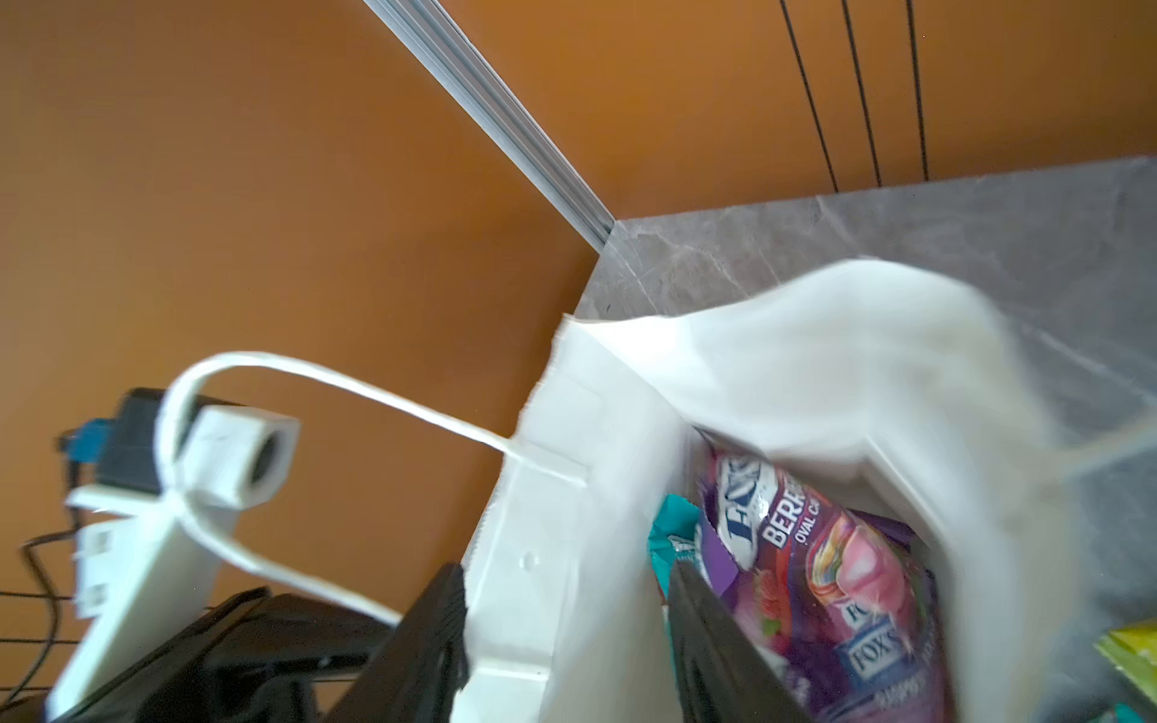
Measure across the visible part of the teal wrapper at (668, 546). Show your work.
Real span ≈ 2.7 cm
Opposite edges: (648, 544), (694, 549)
Span in pixels = √((694 − 648)² + (549 − 544)²) = 46 px
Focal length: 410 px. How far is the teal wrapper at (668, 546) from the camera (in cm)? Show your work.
Distance = focal length × real span / span in pixels = 410 × 2.7 / 46 = 24.1 cm
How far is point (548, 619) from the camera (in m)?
0.18
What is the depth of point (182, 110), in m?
0.36
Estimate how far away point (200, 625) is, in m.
0.15
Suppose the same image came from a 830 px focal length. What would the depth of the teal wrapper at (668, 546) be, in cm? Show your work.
Distance = focal length × real span / span in pixels = 830 × 2.7 / 46 = 48.7 cm
